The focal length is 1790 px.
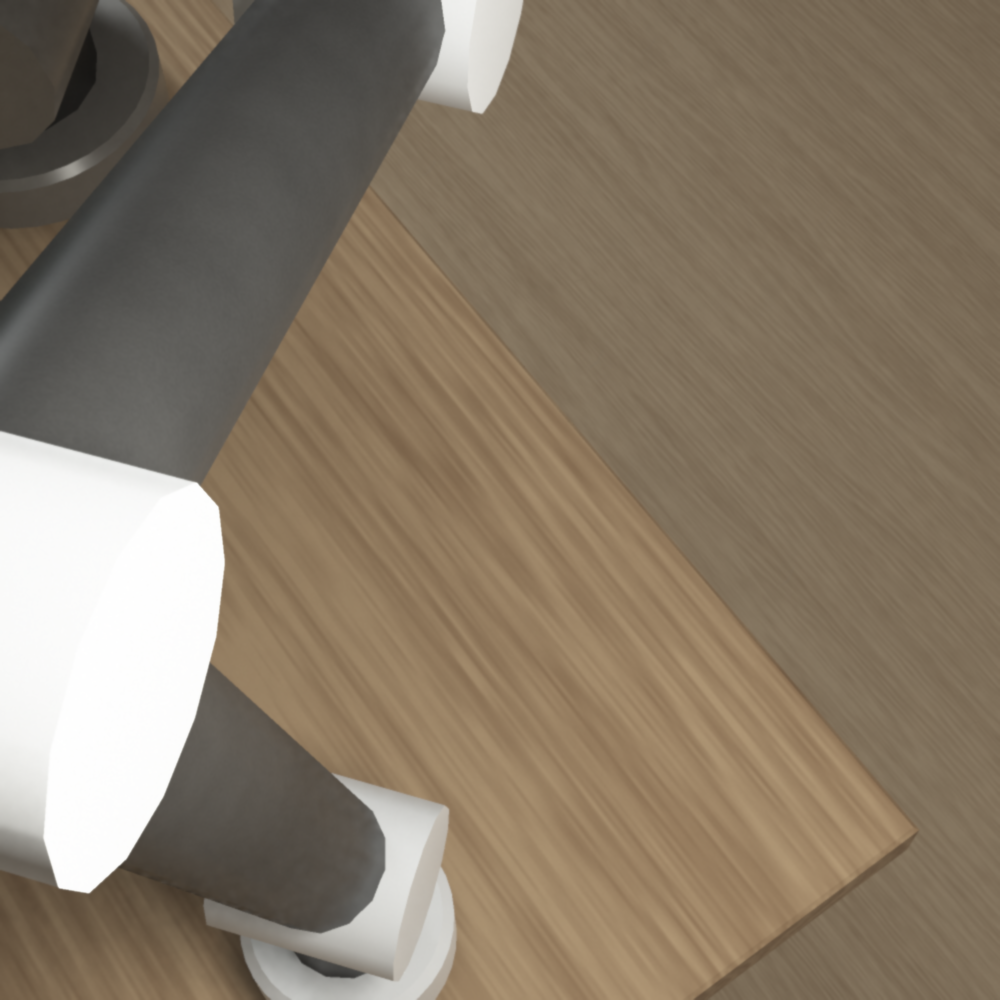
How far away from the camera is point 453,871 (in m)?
0.699

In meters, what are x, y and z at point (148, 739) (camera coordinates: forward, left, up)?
(0.265, 0.052, -0.036)

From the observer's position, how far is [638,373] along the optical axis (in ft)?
5.146

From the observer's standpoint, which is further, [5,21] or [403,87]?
[5,21]

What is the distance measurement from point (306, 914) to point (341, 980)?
0.139m

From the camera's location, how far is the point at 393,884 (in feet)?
1.865

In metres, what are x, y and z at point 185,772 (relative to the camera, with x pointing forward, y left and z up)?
(0.325, 0.057, -0.050)

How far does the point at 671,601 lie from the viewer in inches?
29.63

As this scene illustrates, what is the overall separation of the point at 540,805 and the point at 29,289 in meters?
0.450

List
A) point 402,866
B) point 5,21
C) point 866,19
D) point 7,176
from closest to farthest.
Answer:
point 402,866 < point 5,21 < point 7,176 < point 866,19

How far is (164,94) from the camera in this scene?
0.866 metres

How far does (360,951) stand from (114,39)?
0.484 meters

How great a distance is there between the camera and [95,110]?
83.8 cm

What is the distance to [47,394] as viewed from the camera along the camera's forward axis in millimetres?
273

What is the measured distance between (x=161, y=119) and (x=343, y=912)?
27.6 cm

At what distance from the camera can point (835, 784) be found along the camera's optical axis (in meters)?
0.714

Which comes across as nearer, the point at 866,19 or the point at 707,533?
the point at 707,533

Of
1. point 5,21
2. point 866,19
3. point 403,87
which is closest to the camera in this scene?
point 403,87

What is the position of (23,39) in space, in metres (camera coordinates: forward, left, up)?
(0.741, 0.198, 0.191)

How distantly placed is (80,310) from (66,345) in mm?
11

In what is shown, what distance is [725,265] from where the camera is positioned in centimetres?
162.2

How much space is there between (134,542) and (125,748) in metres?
0.035
